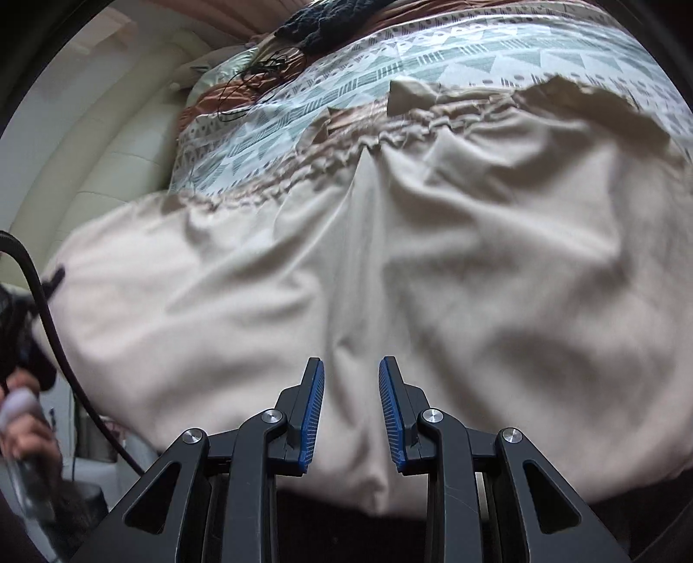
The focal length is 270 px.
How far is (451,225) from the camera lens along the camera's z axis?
0.500 ft

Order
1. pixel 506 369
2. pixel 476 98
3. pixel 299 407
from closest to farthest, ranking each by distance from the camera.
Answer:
pixel 299 407, pixel 506 369, pixel 476 98

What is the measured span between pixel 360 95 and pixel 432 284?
367mm

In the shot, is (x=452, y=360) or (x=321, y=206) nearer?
(x=452, y=360)

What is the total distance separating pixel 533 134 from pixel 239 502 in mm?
262

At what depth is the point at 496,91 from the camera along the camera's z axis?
0.187 metres

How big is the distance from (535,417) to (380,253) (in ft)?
0.453

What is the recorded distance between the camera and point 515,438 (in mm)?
62

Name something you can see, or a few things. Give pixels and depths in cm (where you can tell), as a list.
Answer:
- beige garment (390, 269): 17.1 cm
- black cable (52, 334)

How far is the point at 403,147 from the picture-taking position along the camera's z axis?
0.212m

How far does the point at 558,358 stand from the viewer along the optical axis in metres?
0.101

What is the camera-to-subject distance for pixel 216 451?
0.212 ft

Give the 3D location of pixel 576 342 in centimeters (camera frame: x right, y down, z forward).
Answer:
(11.5, 2.2, 9.8)

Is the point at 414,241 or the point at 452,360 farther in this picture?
the point at 414,241

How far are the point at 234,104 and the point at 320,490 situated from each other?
1035mm

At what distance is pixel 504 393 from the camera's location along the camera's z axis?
0.109m

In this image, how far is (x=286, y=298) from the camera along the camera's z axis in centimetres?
20.8

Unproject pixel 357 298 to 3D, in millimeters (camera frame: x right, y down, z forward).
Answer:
(5, -1, 179)
